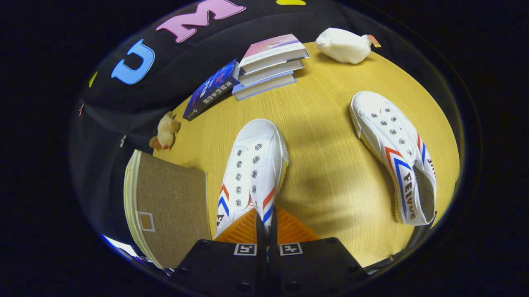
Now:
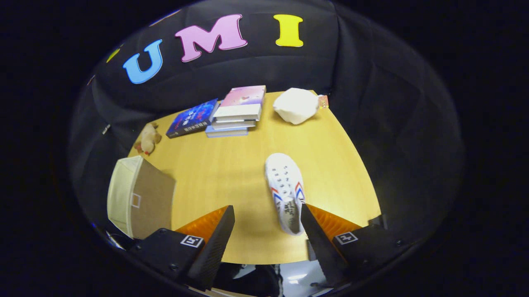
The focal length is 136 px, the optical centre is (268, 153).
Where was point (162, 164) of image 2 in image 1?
[184, 156]
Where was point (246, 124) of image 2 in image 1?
[291, 66]
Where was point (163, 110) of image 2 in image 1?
[177, 97]
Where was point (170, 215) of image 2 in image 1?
[207, 227]
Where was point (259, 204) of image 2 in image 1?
[360, 183]
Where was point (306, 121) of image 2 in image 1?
[364, 61]
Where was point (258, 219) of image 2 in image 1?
[360, 208]
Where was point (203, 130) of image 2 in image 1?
[229, 95]
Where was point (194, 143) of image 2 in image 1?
[221, 113]
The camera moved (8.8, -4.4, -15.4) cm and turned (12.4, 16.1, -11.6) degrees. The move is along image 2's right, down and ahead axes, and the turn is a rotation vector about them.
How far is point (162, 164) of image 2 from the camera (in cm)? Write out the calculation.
Same point in image 1: (184, 156)
Lens distortion: too large to triangulate
Depth ≈ 43.8 cm
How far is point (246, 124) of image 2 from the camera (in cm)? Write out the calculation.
Same point in image 1: (291, 66)
Lens distortion: too large to triangulate
Depth ≈ 45.4 cm
